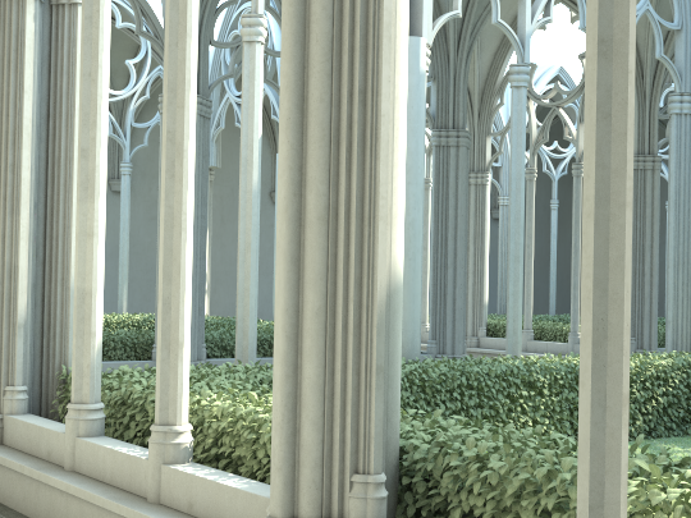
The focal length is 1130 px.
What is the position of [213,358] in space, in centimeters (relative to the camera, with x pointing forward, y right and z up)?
(1579, -183, -138)

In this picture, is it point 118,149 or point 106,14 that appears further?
point 118,149

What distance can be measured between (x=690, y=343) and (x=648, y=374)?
85.9 inches

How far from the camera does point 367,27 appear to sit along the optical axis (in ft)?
16.7

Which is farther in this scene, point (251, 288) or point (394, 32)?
point (251, 288)

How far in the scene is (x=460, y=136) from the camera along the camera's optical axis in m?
17.5

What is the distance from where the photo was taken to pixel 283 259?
16.8 ft

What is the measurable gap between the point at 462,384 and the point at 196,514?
15.0ft

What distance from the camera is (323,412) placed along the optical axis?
5074 millimetres

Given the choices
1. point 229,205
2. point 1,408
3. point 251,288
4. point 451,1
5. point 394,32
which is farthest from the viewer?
point 229,205

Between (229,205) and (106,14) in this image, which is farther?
(229,205)

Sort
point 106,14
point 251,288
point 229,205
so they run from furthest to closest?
1. point 229,205
2. point 251,288
3. point 106,14

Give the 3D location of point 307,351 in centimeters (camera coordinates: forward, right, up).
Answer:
(509, -17, -41)

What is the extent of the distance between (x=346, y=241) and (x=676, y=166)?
379 inches

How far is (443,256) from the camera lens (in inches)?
689

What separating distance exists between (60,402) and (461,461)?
181 inches

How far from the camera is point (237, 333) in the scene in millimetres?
10268

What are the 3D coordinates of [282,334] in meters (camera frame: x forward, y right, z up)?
(5.11, -0.28, -0.34)

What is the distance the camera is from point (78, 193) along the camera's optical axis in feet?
25.2

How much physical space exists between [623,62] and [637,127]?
17011 millimetres

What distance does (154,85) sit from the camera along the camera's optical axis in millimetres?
27996

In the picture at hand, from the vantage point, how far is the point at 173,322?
6599 mm

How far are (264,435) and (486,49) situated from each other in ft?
59.6
